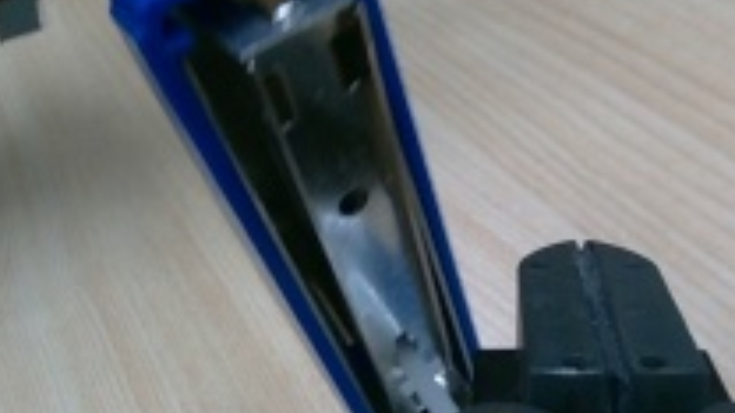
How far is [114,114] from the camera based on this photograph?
0.344 metres

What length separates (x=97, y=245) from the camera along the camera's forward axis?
0.282 meters

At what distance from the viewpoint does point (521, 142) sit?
26.0 centimetres

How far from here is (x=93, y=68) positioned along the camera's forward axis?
0.379 m

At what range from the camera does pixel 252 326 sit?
233 mm

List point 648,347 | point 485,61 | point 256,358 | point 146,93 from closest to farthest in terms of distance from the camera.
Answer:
point 648,347
point 256,358
point 485,61
point 146,93

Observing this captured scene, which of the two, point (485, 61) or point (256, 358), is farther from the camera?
point (485, 61)

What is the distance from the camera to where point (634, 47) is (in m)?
0.283

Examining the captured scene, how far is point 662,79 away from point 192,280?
174mm

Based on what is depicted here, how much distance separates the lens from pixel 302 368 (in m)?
0.215

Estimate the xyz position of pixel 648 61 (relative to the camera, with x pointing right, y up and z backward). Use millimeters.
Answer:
(104, 54, -274)

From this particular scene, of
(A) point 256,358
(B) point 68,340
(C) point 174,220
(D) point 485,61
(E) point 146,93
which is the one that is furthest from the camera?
(E) point 146,93

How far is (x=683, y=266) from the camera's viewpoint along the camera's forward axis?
20.2 centimetres

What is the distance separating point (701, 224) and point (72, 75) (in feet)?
0.942

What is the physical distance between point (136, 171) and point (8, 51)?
148 millimetres

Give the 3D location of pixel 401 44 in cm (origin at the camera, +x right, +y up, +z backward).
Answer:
(1.5, 6.7, -32.8)

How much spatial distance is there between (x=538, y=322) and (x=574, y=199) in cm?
15.4

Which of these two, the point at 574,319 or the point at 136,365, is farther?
the point at 136,365

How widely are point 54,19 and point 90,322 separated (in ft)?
0.756

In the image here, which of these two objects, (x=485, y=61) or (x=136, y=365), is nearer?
(x=136, y=365)

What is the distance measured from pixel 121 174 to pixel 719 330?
0.730 ft

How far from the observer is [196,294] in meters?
0.249

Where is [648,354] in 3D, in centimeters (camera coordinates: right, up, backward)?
(2.9, -1.6, -7.7)
